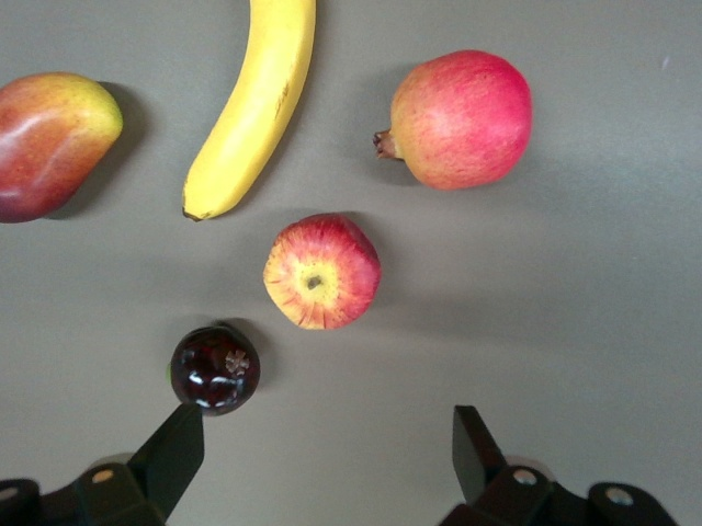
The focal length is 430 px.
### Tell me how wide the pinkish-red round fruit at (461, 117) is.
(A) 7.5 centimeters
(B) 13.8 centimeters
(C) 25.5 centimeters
(A) 7.5 centimeters

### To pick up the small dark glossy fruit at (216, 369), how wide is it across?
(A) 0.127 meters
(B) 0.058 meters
(B) 0.058 meters

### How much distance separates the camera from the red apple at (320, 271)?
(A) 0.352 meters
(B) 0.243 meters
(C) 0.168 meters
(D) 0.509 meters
(B) 0.243 meters

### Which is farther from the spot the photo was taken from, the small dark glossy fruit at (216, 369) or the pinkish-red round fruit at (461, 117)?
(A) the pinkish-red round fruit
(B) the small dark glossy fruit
(B) the small dark glossy fruit

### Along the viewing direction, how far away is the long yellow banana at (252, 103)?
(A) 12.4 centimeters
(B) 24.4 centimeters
(B) 24.4 centimeters

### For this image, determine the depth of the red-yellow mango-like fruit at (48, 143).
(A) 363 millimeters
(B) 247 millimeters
(B) 247 millimeters

